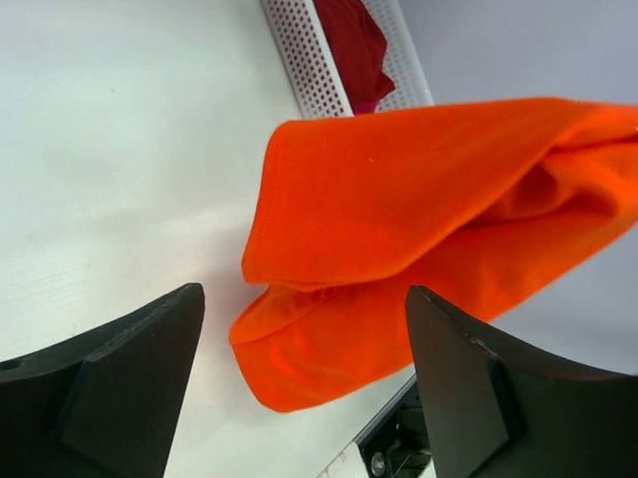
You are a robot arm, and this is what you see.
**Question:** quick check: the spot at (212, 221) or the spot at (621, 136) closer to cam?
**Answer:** the spot at (621, 136)

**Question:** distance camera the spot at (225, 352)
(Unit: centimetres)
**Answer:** 42 centimeters

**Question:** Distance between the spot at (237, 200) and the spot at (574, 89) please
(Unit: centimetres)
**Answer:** 53 centimeters

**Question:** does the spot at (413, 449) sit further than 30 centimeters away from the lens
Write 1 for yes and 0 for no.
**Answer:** 1

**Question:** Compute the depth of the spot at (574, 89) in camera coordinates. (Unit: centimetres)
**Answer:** 60 centimeters

